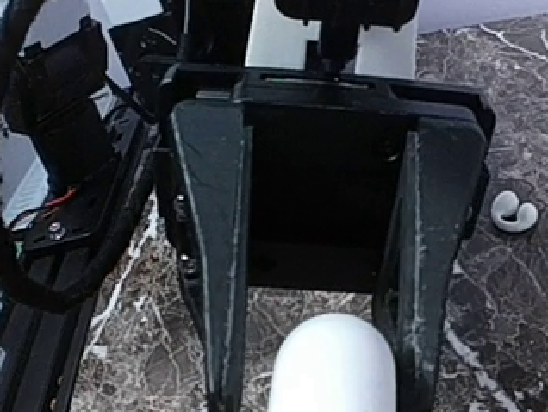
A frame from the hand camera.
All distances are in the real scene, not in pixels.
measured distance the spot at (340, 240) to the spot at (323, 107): 4.6cm
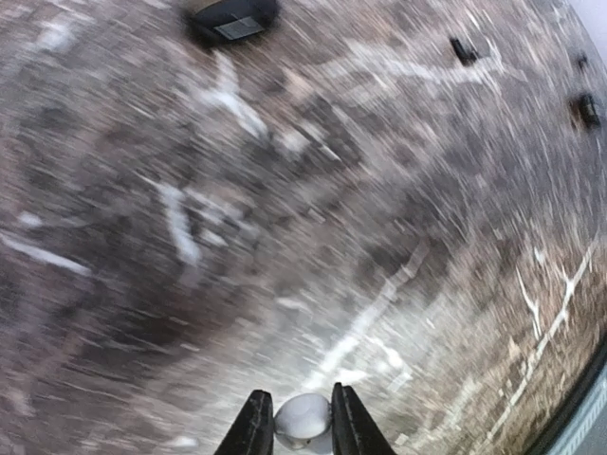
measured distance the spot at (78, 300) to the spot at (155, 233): 5.2cm
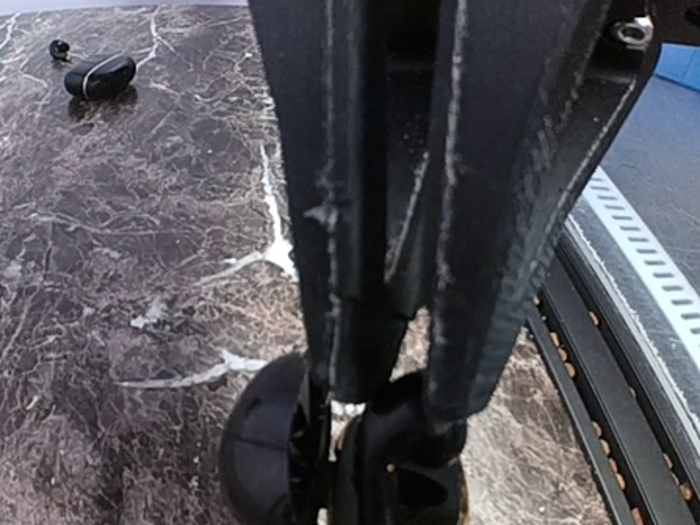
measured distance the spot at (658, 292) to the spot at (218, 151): 27.2cm
